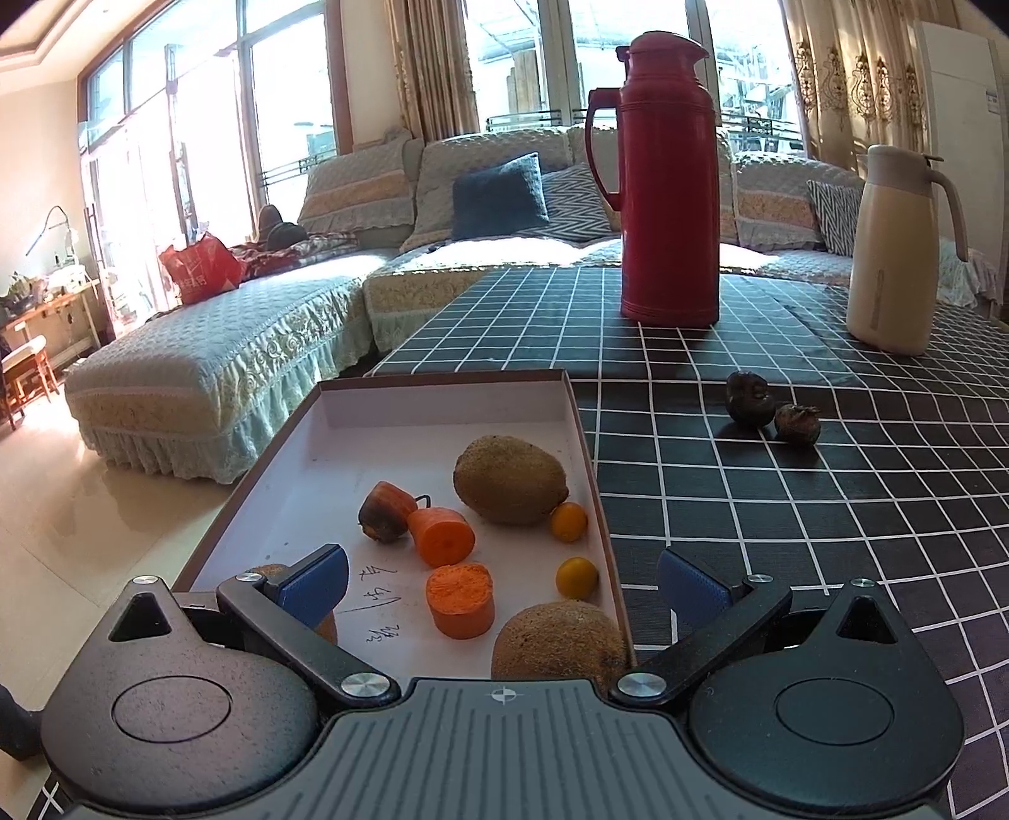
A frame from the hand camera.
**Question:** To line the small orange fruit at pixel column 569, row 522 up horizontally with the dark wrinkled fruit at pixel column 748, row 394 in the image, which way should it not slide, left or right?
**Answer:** left

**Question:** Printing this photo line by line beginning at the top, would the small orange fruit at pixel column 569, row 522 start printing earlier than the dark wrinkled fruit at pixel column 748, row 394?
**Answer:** no

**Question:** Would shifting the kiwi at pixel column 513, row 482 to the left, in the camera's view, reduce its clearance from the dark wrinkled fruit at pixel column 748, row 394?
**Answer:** no

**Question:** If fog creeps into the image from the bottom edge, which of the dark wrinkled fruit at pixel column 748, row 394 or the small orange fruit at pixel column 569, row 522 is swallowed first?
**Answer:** the small orange fruit

